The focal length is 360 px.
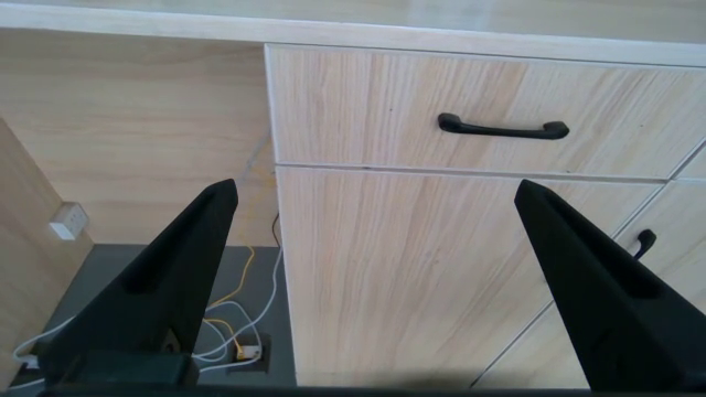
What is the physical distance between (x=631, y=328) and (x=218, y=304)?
1134 millimetres

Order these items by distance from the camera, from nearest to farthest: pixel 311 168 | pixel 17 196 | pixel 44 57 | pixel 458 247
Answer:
pixel 311 168, pixel 458 247, pixel 44 57, pixel 17 196

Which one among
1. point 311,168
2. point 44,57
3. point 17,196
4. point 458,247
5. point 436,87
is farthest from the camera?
point 17,196

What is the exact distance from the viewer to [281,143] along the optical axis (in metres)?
0.38

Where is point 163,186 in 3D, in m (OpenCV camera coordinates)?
(-0.530, -0.060, 1.022)

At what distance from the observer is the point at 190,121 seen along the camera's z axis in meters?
0.86

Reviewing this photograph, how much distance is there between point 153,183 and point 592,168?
1.02m

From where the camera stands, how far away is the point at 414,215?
1.483ft

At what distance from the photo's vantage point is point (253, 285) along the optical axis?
3.672 ft

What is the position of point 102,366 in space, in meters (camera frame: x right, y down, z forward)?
(-0.044, 0.028, 0.064)

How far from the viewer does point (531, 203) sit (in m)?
0.12

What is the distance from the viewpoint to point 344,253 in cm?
49.9

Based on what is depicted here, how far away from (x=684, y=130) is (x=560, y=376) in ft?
2.35

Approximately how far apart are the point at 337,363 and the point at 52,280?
34.14 inches

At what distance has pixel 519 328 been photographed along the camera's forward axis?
67.8 cm

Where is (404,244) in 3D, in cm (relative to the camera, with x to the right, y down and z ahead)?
(7.2, 4.9, 49.0)

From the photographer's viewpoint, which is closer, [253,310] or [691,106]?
[691,106]

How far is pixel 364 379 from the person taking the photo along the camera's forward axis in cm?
85.9

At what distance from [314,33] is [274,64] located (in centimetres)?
4.5

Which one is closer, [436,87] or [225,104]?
[436,87]

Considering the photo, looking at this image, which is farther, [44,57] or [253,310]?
[253,310]

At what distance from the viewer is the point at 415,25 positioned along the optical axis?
29.1cm

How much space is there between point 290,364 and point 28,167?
0.85 meters
